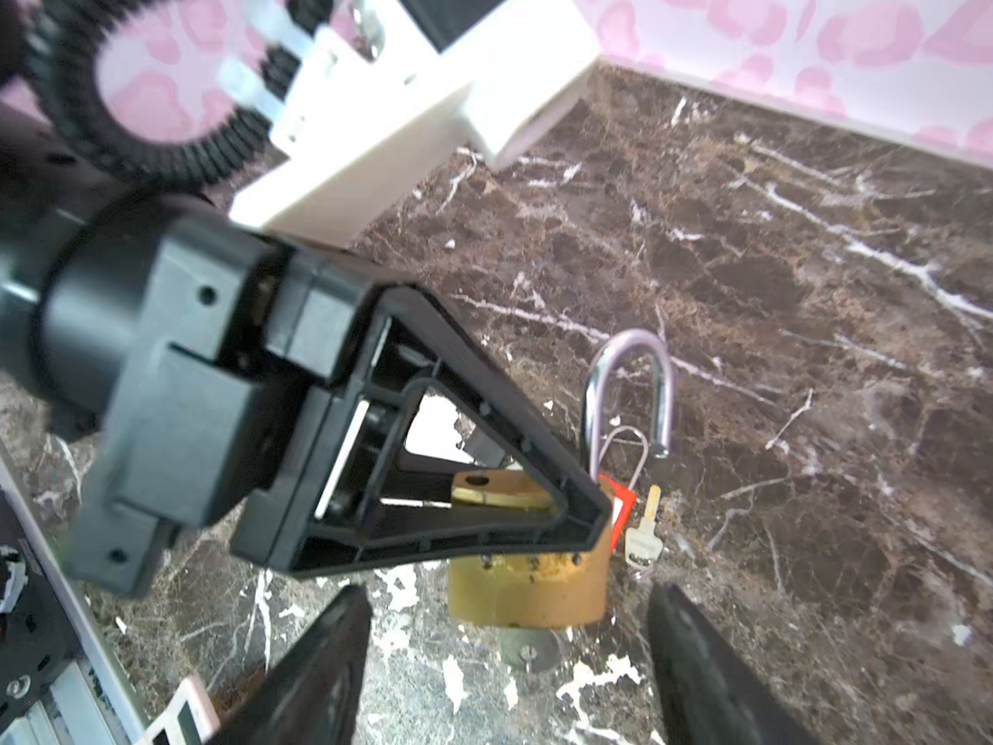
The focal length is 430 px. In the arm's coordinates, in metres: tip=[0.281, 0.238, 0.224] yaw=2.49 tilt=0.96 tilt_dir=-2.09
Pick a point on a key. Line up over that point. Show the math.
Key: pixel (642, 546)
Spot straight below the gripper: (523, 606)
Gap right in the image ≈ 0.053 m
Gap up in the image ≈ 0.031 m
Image right, in the arm's axes = (cos(yaw), sin(yaw)) = (cos(2.49), sin(2.49)) = (-0.795, 0.606)
Image up, in the arm's axes = (-sin(yaw), cos(yaw)) = (-0.606, -0.795)
Move = gap right * image right + gap up * image up = 0.053 * (-0.795, 0.606) + 0.031 * (-0.606, -0.795) = (-0.061, 0.007) m
Goal = tip + move = (0.281, 0.238) + (-0.061, 0.007) = (0.220, 0.245) m
Length of the move = sqrt((-0.061)^2 + 0.007^2) = 0.061 m
Lined up already (within 0.02 m)? 0.061 >= 0.02, so no
